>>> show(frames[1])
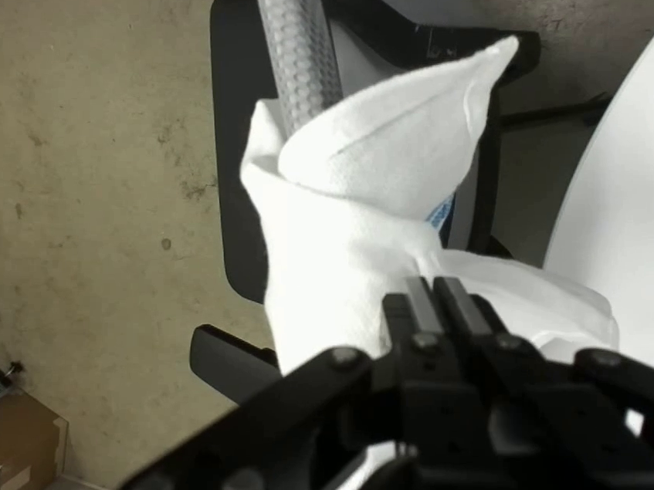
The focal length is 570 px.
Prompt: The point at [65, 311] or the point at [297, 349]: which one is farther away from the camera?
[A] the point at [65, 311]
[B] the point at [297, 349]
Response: A

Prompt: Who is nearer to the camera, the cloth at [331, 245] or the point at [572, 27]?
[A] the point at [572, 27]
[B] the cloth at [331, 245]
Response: B

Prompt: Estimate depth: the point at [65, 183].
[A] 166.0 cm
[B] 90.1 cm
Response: A

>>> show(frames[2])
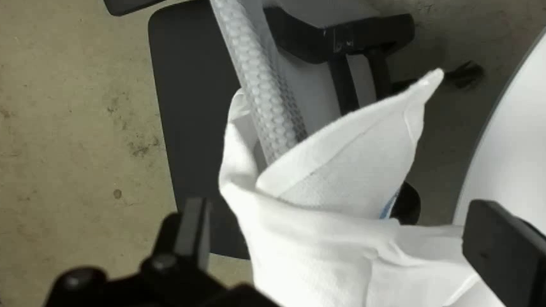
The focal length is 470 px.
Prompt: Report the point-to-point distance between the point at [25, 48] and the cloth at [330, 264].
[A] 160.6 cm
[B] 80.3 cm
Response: A

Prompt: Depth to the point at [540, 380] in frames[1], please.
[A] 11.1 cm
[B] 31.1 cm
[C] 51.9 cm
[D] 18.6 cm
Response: A

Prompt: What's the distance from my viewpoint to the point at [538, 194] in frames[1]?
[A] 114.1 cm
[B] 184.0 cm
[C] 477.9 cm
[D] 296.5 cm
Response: A

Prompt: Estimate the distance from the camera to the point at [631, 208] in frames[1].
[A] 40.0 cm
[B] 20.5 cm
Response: A

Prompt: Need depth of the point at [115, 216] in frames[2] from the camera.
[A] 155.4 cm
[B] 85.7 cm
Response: A

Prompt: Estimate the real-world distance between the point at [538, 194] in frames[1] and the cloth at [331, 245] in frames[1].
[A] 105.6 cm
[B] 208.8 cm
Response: A

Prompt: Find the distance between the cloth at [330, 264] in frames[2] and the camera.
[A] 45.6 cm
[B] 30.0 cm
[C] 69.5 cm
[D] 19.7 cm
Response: D

